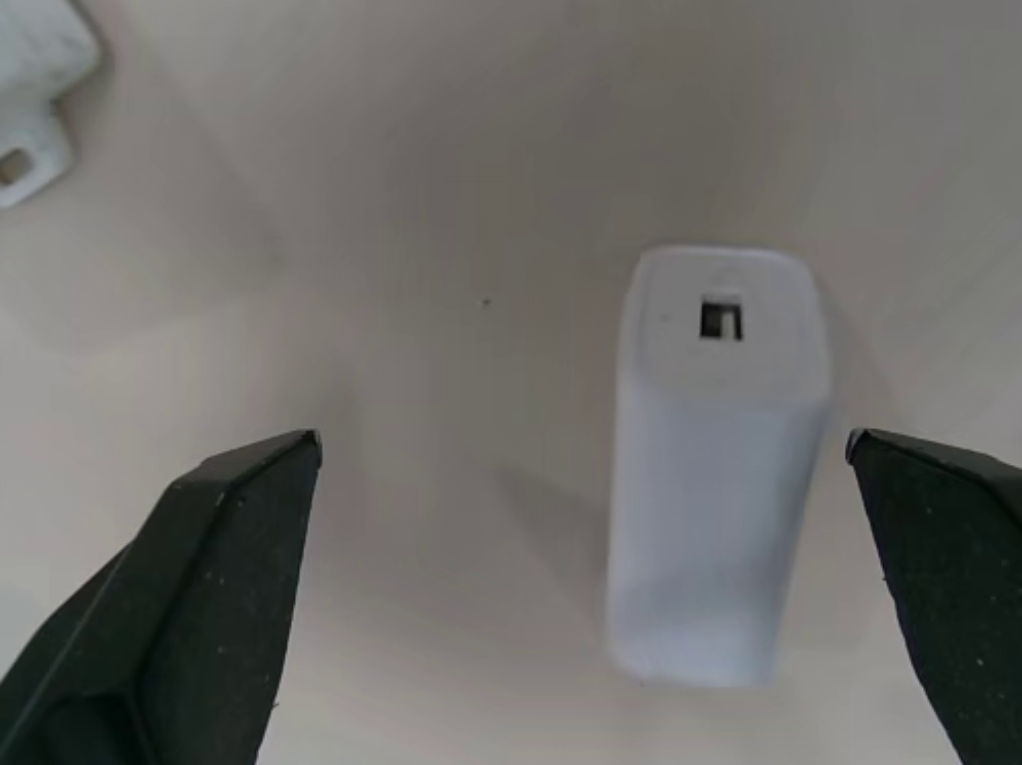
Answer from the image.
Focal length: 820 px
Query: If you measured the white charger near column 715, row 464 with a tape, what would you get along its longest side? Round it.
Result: 6 centimeters
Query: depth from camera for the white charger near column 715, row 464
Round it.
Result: 10 centimeters
